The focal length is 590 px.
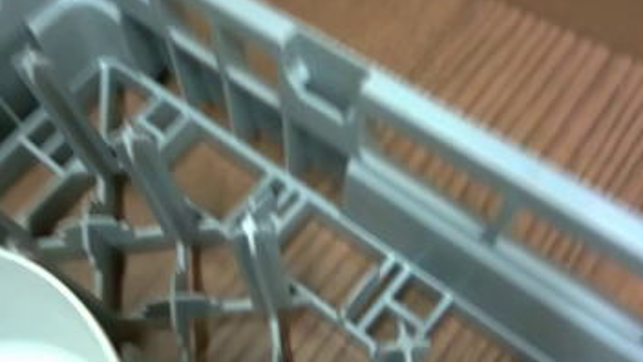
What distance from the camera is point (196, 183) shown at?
28.1cm

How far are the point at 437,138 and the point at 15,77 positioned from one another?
0.20 metres

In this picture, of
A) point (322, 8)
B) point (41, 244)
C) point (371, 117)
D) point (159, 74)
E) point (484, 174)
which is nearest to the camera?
point (484, 174)

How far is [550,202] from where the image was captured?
16.9 centimetres

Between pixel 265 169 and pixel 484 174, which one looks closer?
pixel 484 174

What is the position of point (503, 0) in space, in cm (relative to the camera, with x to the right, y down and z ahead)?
(9.1, -9.2, 33.5)

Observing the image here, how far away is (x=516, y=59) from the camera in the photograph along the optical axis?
1.049 ft

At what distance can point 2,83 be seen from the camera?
257 millimetres

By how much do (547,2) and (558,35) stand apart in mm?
17

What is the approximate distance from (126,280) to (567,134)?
21.3 cm

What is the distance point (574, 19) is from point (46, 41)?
254 mm

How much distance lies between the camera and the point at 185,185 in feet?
0.92

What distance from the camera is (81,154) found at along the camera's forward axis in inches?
9.84

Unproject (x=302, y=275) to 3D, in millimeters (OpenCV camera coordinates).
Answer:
(-9, 41, 261)

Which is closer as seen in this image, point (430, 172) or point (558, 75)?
point (430, 172)

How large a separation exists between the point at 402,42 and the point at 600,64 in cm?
9.3

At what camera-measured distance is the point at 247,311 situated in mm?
246

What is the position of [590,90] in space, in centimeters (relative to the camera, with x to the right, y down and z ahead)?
(12.4, -4.1, 31.0)

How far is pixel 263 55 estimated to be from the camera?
0.23 meters

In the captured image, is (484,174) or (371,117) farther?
(371,117)

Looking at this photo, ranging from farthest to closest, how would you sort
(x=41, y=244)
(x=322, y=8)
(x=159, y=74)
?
1. (x=322, y=8)
2. (x=159, y=74)
3. (x=41, y=244)

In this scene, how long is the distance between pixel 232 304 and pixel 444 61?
0.17 m

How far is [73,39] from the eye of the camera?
0.896ft
